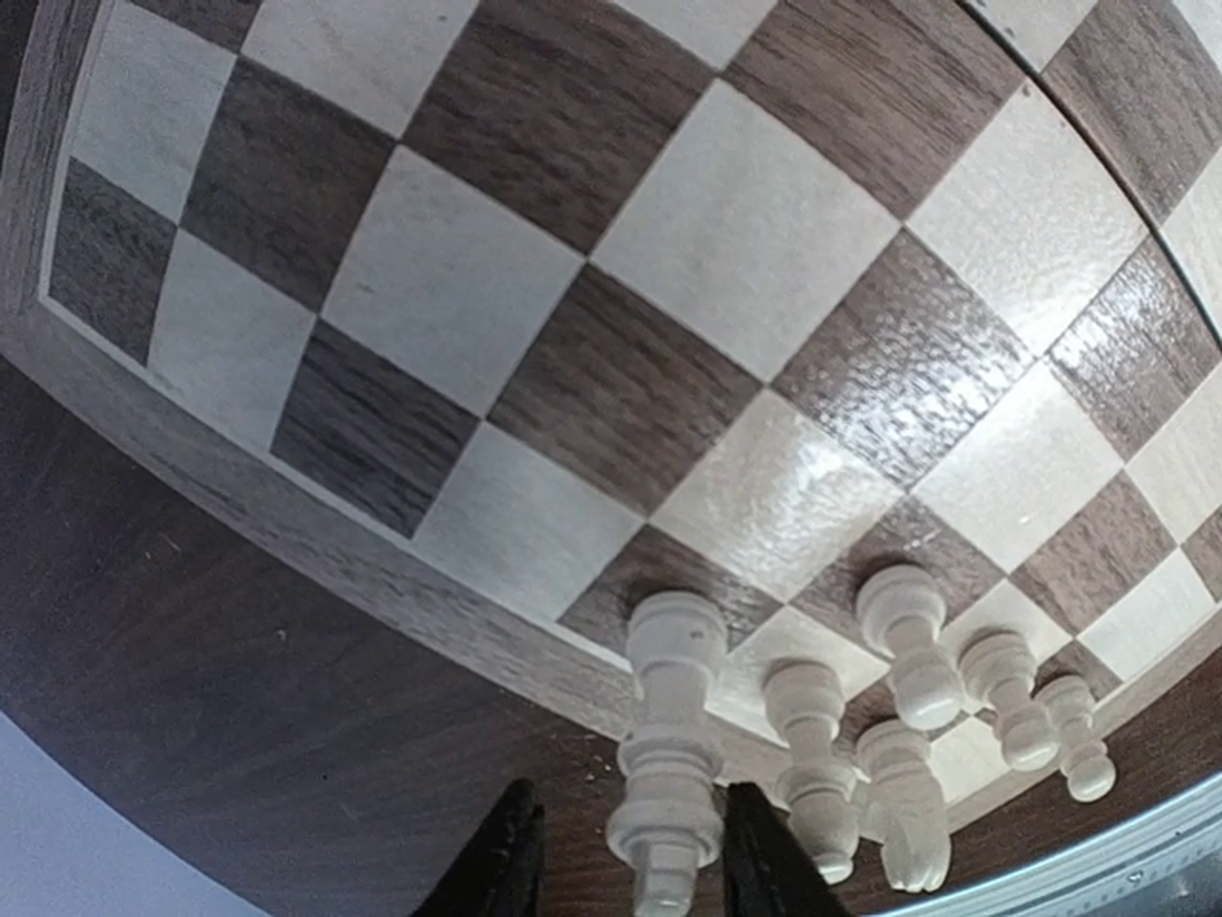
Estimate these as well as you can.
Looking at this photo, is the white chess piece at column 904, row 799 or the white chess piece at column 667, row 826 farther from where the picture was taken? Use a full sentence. In terms of distance to the camera, between the white chess piece at column 904, row 799 and the white chess piece at column 667, row 826 the larger belongs to the white chess piece at column 904, row 799.
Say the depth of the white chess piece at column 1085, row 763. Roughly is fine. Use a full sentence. The z-distance from the camera to the white chess piece at column 1085, row 763 is 103 mm.
